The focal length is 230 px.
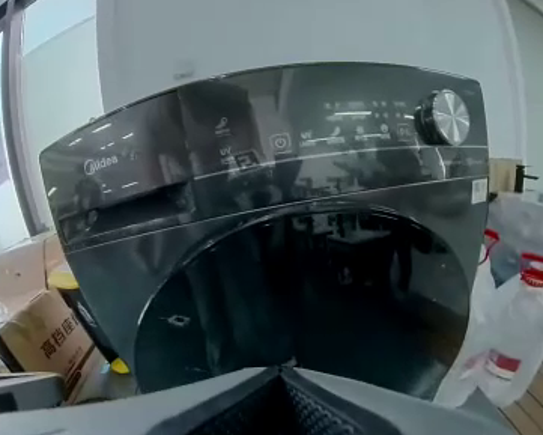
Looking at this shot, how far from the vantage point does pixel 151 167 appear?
0.214 meters

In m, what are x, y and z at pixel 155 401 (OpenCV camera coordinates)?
(-0.041, 0.060, 0.057)

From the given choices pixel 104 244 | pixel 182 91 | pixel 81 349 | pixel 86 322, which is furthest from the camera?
pixel 81 349

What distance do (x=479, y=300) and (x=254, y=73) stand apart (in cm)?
60.1

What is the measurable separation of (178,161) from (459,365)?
2.365 ft

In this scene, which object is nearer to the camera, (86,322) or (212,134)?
(212,134)

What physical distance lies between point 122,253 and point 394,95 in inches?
13.41

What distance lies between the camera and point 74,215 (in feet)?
0.735

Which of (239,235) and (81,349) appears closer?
(239,235)

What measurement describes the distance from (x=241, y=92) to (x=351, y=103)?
0.106 metres

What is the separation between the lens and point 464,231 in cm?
25.6

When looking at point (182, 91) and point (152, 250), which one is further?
point (152, 250)

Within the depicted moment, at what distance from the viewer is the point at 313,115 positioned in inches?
8.33

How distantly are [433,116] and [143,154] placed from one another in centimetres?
30.2

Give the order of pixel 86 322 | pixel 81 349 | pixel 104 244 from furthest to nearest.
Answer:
pixel 81 349 → pixel 86 322 → pixel 104 244

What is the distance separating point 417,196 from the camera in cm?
23.5

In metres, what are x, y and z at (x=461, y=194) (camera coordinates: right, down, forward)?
(0.246, -0.039, 0.244)

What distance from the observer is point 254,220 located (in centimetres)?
22.3

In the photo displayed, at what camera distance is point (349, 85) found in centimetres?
21.0

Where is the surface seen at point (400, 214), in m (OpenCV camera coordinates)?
(0.145, -0.007, 0.234)

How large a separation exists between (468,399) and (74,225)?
3.407ft

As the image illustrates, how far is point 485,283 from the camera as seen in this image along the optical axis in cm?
40.1

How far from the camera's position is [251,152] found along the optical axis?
8.43 inches
